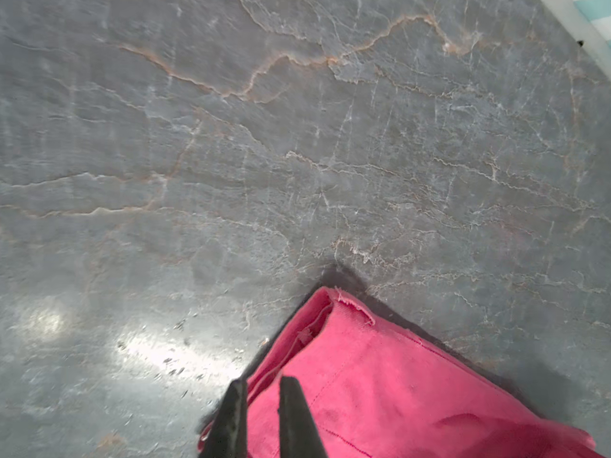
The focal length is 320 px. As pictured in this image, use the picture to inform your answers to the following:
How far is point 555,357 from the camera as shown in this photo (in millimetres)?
426

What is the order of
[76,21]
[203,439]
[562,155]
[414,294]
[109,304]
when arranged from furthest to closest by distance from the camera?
[562,155] > [414,294] > [203,439] > [109,304] > [76,21]

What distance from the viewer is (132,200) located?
0.652 ft

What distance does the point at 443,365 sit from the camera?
0.333 metres

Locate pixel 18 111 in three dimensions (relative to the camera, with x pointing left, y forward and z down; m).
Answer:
(0.166, 0.162, -0.063)

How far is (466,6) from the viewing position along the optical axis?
25.5 centimetres

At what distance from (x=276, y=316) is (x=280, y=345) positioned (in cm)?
2.2

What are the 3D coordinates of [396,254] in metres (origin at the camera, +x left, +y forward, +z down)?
(-0.077, 0.295, 0.020)

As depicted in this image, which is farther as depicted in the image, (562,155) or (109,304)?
(562,155)

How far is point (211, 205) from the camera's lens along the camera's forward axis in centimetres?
22.0

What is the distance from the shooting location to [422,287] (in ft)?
1.038

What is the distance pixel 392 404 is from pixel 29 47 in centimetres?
37.0

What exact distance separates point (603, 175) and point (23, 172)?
50.6 centimetres

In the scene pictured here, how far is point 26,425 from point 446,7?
1.380ft

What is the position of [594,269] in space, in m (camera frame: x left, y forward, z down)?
(-0.314, 0.404, 0.041)

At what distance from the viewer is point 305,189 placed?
245 millimetres

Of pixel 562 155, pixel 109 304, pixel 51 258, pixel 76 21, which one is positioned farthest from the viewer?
pixel 562 155

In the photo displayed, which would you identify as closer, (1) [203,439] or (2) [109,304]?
(2) [109,304]

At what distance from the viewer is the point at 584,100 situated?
1.077ft

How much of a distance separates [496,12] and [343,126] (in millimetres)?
149

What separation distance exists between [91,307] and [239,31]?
0.200m

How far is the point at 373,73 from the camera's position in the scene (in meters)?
0.241
